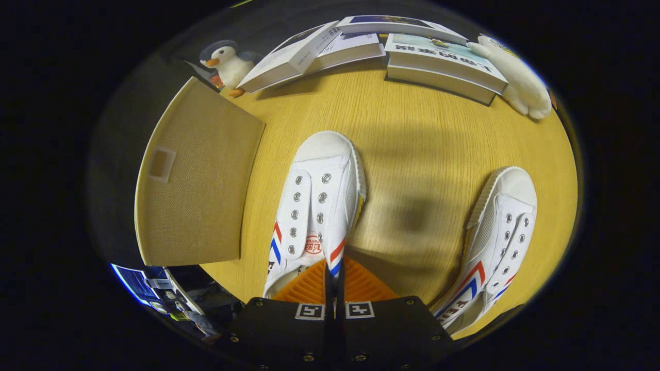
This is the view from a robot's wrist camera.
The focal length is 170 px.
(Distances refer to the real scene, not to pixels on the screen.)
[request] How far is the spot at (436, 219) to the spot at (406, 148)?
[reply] 97 mm
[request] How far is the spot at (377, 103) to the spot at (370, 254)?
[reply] 221 mm
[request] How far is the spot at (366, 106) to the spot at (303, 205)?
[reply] 176 mm
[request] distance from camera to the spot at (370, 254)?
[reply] 169 mm
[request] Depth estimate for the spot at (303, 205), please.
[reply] 146 mm
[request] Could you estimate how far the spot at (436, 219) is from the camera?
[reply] 152 mm
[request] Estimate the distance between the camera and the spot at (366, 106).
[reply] 204 mm
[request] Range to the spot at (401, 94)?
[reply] 191 mm
